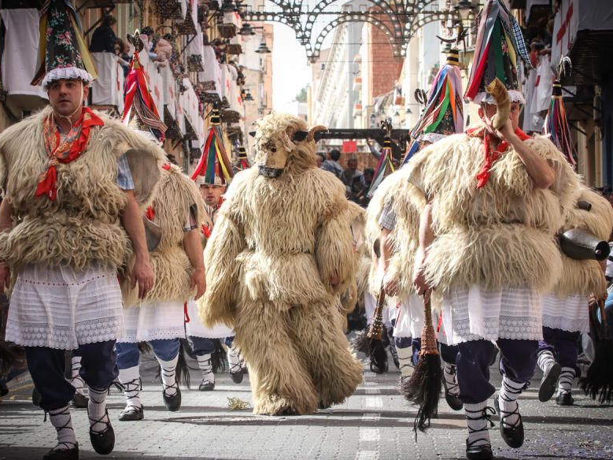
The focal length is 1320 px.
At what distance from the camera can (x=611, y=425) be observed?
9.15 m

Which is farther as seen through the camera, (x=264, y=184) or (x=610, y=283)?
(x=610, y=283)

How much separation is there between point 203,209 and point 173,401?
156cm

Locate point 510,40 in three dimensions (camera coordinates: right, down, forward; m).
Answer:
(1.28, -1.19, 8.34)

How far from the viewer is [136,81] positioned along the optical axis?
38.3 ft

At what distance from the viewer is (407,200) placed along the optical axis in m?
9.66

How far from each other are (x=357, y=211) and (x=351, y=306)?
768 millimetres

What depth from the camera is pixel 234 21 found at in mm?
61747

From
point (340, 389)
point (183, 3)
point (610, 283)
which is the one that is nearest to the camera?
point (340, 389)

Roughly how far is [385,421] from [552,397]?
2.97 meters

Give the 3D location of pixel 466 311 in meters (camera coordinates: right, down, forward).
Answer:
(0.88, 0.45, 7.28)

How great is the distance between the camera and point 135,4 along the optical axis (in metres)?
36.5

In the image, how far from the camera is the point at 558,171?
24.8ft

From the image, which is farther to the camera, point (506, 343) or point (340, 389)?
point (340, 389)

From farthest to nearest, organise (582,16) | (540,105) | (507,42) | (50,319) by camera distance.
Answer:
1. (540,105)
2. (582,16)
3. (507,42)
4. (50,319)

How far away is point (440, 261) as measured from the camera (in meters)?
7.34

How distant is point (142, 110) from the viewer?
38.3ft

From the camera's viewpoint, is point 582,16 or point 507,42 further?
point 582,16

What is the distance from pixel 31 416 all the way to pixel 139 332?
106cm

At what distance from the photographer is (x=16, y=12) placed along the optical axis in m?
20.8

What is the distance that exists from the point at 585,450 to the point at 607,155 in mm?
20498

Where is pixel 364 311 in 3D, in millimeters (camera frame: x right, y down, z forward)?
(787, 1101, 17872)

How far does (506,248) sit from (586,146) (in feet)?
83.4
